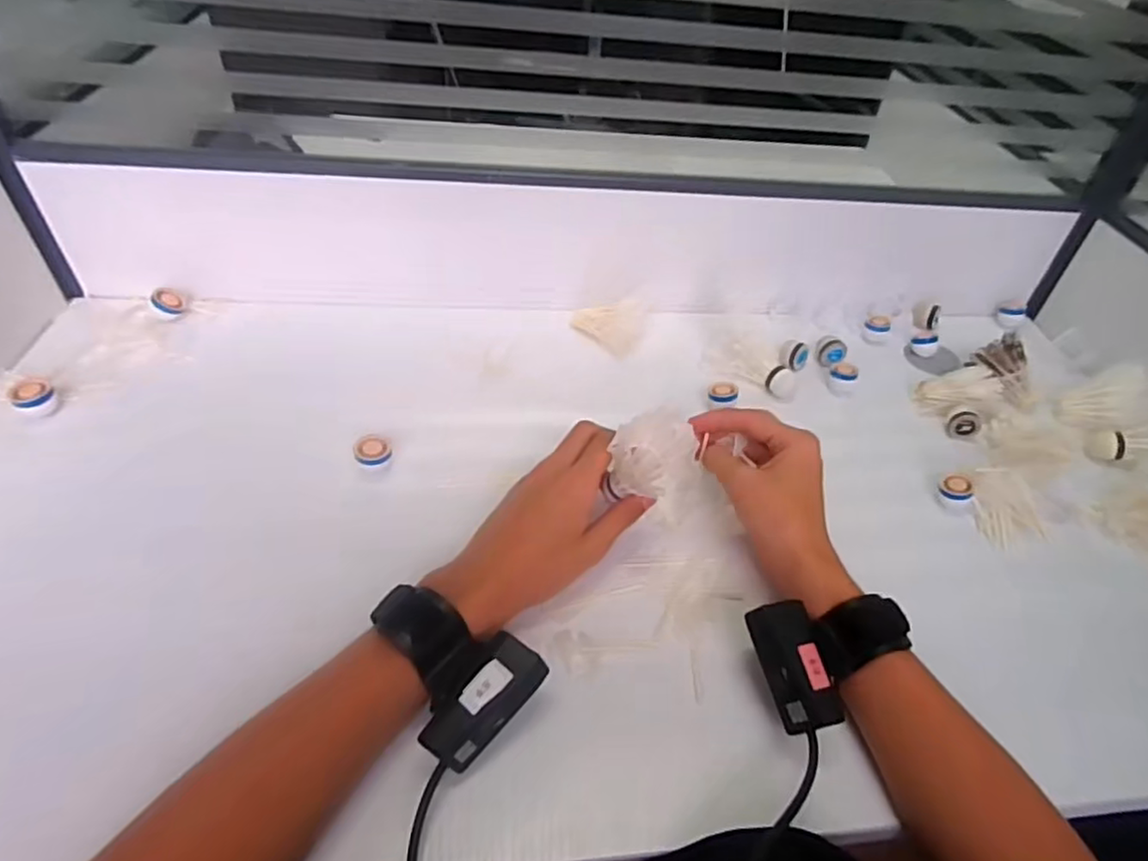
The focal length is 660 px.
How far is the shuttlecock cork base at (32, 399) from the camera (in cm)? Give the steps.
Edges: (6, 396), (58, 396)
Physical size ≈ 3.9 cm
Apparent size = 58 − 6 = 52 px
Distance from the camera = focal length × physical size / apparent size = 660 × 3.9 / 52 = 49.5 cm
